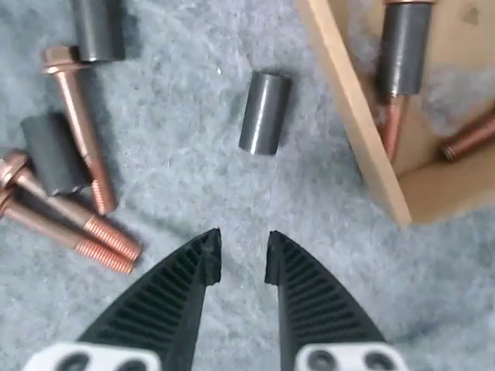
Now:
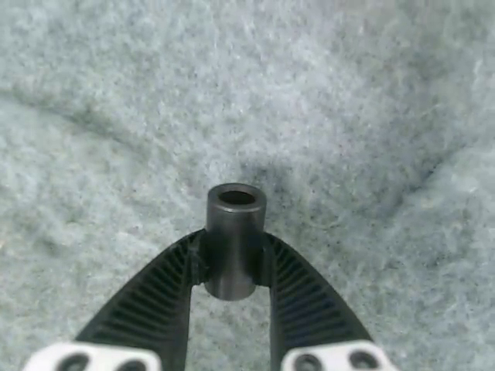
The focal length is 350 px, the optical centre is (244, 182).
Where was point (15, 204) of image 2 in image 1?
hidden
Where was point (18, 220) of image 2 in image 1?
hidden
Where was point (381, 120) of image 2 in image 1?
[397, 291]
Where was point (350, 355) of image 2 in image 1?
on the gripper
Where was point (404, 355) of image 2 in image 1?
out of view
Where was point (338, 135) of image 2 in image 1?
[366, 292]
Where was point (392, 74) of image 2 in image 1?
[415, 266]
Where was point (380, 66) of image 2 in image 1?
[409, 259]
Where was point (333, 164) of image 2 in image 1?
hidden
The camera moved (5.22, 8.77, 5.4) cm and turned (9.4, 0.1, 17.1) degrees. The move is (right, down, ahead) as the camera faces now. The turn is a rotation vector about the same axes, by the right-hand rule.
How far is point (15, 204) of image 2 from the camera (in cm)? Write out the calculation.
Match in image 1: hidden, so can't triangulate
Estimated depth ≈ 12.6 cm
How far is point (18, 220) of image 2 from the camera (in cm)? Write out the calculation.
Match in image 1: hidden, so can't triangulate
Estimated depth ≈ 12.6 cm
